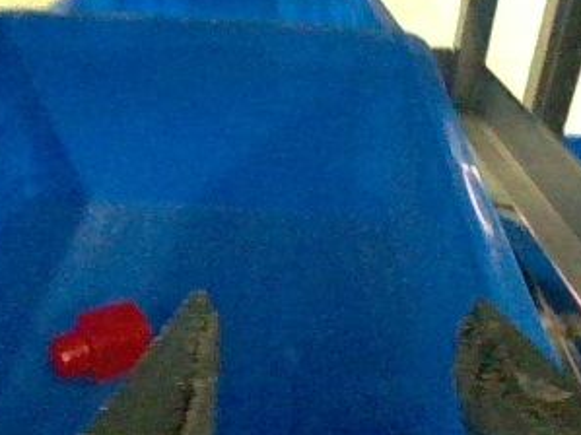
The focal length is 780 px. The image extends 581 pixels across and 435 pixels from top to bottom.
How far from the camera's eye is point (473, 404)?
94mm

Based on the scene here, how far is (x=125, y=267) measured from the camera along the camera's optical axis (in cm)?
58.0

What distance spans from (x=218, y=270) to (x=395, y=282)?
129 millimetres

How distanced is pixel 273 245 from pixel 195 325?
1.694ft

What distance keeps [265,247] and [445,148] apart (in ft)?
0.735

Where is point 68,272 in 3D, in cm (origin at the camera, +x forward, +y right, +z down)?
(56.9, -16.2, 4.0)

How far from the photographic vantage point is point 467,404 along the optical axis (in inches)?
3.79

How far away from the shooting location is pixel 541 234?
0.752 meters

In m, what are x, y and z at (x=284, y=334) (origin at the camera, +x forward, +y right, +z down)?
(0.528, -0.005, 0.078)

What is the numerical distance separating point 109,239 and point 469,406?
1.753ft

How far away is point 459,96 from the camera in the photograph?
1012mm

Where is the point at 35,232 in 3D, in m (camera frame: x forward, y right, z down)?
(0.604, -0.199, 0.011)

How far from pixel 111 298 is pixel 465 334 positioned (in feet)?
1.564

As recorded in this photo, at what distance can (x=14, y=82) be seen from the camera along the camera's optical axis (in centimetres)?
58.7

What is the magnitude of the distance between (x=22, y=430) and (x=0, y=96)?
251mm

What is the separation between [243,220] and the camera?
24.88 inches

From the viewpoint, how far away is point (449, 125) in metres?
0.442

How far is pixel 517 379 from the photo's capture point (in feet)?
0.272
